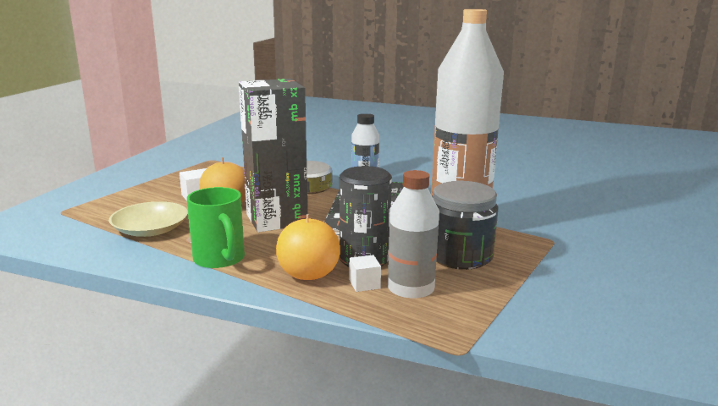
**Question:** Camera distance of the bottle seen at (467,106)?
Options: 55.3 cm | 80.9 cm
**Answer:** 80.9 cm

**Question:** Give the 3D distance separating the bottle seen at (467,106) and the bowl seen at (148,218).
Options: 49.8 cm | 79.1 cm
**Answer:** 49.8 cm

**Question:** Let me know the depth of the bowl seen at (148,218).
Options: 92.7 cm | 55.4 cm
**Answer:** 92.7 cm

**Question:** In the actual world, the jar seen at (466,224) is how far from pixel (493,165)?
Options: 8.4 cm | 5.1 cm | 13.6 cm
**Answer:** 13.6 cm

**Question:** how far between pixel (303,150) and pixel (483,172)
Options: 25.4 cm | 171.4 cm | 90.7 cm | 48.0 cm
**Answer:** 25.4 cm

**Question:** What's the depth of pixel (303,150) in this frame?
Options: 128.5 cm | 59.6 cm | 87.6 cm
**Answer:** 87.6 cm

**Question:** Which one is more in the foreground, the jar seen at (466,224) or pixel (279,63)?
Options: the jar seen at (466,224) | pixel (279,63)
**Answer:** the jar seen at (466,224)

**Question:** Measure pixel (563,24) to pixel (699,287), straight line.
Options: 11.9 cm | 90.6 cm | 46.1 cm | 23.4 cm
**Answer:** 90.6 cm

